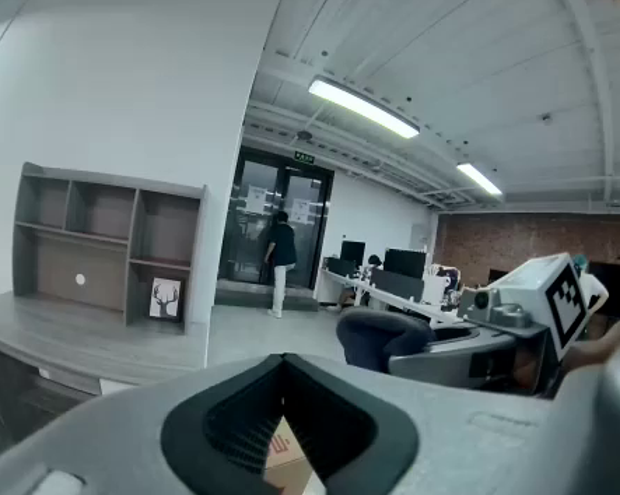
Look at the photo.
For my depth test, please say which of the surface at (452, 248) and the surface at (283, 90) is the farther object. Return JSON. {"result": "surface at (452, 248)"}
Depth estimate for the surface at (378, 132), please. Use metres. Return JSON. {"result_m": 2.81}
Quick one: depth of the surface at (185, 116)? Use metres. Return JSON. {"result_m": 0.79}
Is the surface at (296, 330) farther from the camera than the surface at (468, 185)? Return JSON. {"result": false}
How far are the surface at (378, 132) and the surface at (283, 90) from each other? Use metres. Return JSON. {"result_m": 1.46}
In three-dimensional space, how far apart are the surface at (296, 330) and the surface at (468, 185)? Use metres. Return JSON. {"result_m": 4.29}
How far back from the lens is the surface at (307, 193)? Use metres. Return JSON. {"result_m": 3.91}
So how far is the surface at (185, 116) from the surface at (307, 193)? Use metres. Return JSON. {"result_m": 3.19}
